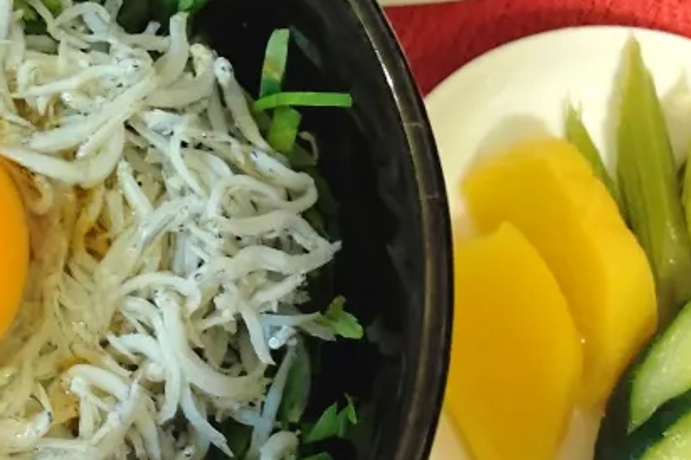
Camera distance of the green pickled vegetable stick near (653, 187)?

35.5 cm

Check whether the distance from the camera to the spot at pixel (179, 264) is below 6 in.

no

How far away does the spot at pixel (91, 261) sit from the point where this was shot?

30.7 cm

